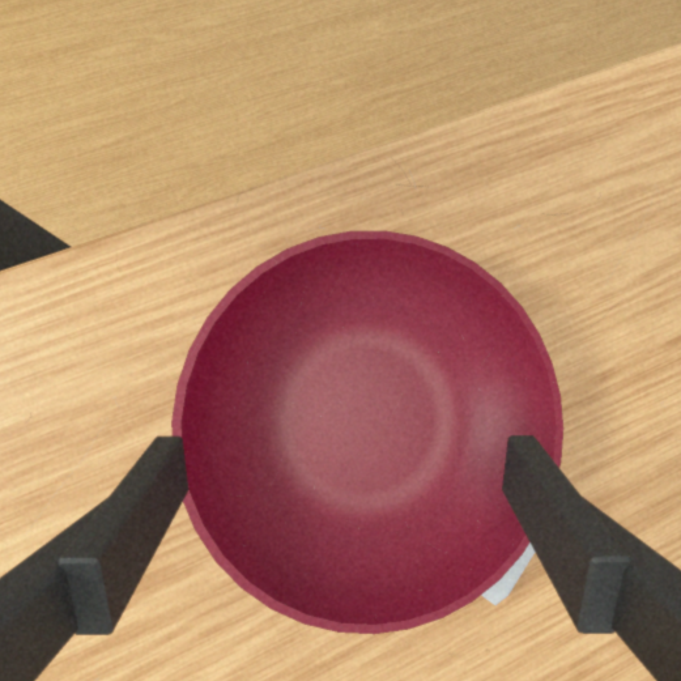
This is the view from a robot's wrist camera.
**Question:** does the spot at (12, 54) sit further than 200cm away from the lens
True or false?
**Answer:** False.

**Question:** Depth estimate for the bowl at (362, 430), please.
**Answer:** Approx. 19cm.

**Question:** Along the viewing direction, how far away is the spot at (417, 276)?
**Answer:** Approx. 18cm.

